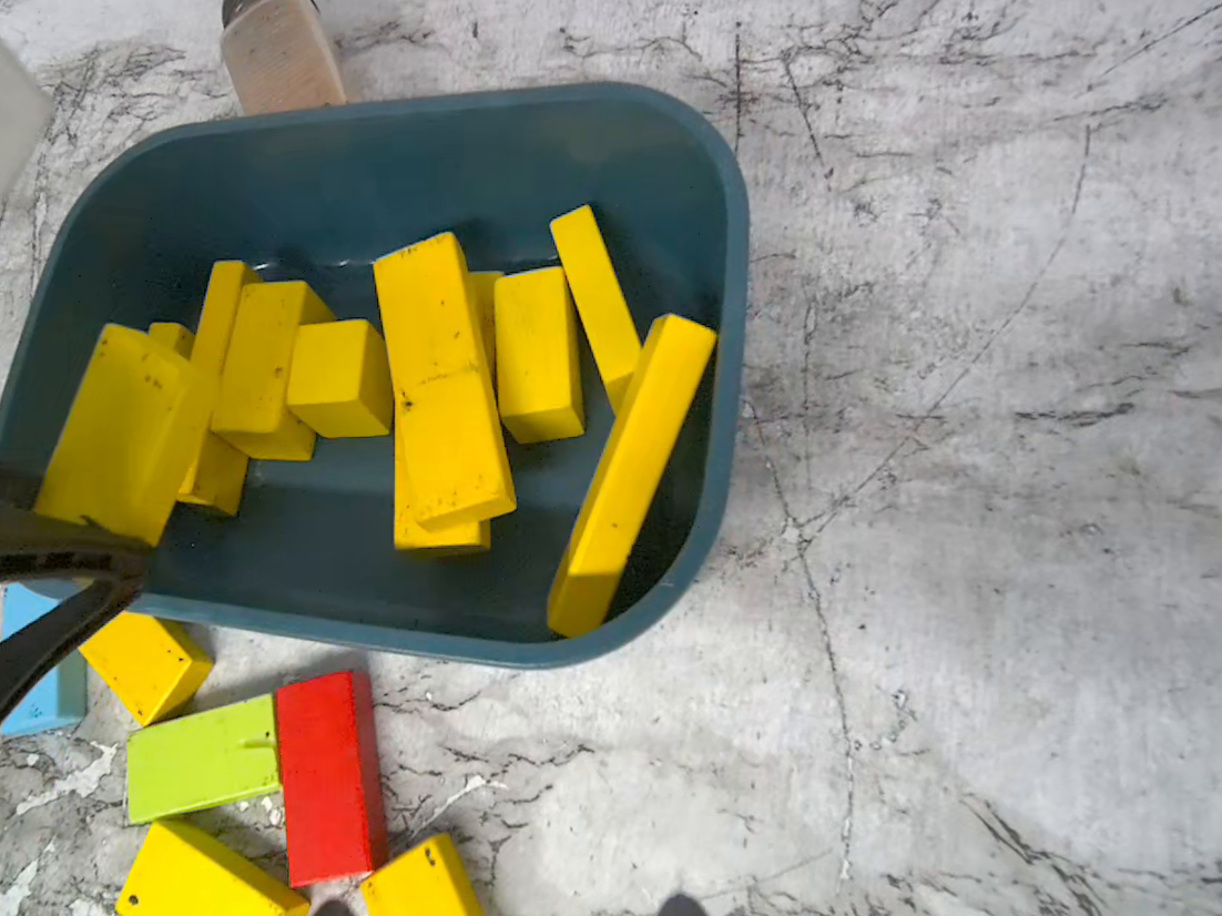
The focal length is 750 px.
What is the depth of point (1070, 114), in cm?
25.0
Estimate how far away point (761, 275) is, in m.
0.27
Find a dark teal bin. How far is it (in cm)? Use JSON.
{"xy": [390, 143], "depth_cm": 25.6}
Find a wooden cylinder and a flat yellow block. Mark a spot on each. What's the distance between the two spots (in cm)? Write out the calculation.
Wooden cylinder: pixel (276, 40), depth ~ 30.6 cm
Flat yellow block: pixel (119, 433), depth ~ 17.9 cm
Gap in the image plane ~ 16.5 cm
Depth gap = 30.6 - 17.9 = 12.7 cm
Total distance = sqrt(gap in the image plane**2 + depth gap**2) = sqrt(16.5**2 + 12.7**2) = 20.8 cm
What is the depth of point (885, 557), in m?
0.23
